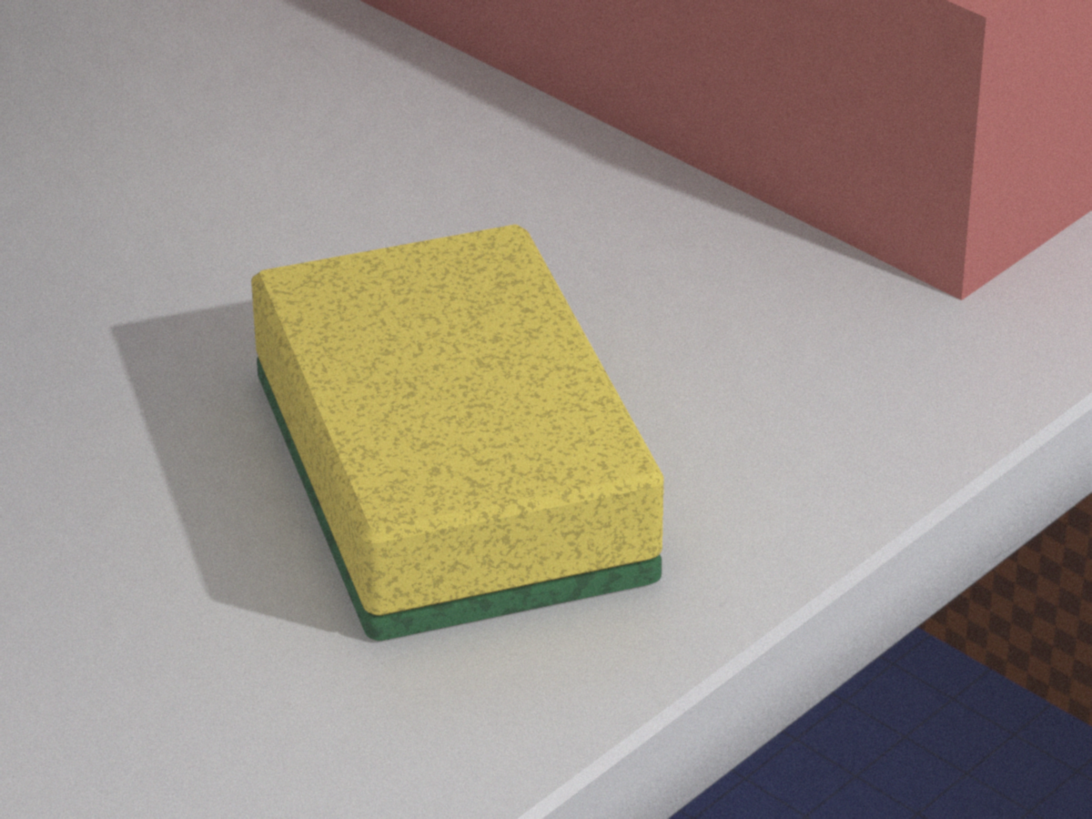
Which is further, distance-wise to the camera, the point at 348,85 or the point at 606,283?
the point at 348,85

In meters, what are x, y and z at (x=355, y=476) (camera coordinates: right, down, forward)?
(-0.038, 0.013, 0.679)

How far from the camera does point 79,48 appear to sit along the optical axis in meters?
0.86

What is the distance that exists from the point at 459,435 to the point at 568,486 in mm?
28

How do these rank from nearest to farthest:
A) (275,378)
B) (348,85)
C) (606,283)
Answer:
1. (275,378)
2. (606,283)
3. (348,85)

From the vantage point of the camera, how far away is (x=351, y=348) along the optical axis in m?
0.71

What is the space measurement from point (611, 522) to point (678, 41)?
0.17 meters

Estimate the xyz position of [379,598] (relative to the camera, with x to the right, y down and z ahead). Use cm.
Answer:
(-3.3, 3.8, 67.4)

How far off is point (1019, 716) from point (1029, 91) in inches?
38.41

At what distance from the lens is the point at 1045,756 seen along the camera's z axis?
1.68 metres

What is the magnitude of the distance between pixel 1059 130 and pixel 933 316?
0.171 ft

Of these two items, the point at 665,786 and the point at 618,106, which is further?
the point at 618,106

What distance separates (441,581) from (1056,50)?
0.642ft

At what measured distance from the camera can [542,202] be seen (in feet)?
2.65

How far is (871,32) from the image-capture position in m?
0.76

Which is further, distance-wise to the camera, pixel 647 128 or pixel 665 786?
pixel 647 128

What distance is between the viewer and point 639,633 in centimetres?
68.4

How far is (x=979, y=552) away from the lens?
0.73 meters

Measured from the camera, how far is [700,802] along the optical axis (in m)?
1.65

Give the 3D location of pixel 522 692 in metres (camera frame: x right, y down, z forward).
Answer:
(-0.005, 0.056, 0.670)

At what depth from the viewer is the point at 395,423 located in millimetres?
693

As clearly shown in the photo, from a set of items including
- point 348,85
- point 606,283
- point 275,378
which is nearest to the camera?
point 275,378
